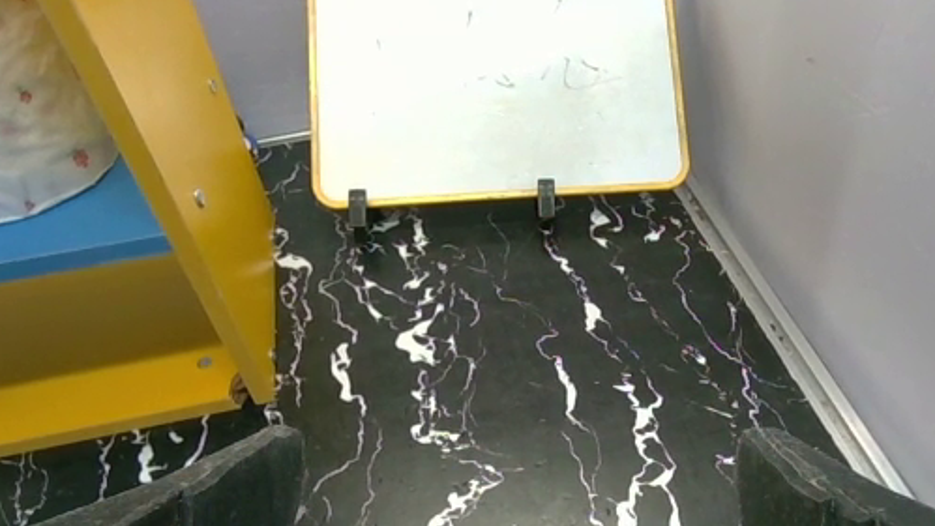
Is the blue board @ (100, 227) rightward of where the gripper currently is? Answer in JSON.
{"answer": false}
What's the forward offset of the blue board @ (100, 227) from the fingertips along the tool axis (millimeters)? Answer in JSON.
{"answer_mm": 213}
